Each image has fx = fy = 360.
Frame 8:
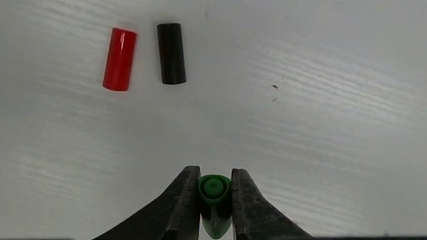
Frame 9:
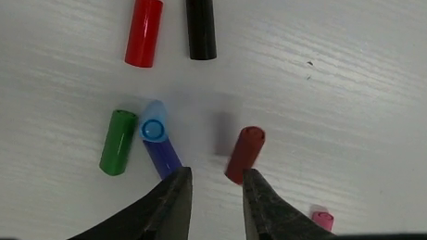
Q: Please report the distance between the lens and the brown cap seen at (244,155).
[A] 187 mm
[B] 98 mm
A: A
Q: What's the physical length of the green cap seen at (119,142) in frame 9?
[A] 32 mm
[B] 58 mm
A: A
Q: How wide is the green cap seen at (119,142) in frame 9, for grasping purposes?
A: 12 mm.
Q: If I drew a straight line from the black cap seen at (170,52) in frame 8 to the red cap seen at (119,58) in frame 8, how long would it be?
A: 26 mm.
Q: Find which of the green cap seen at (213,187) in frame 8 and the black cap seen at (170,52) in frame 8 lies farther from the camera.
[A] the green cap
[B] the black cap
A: B
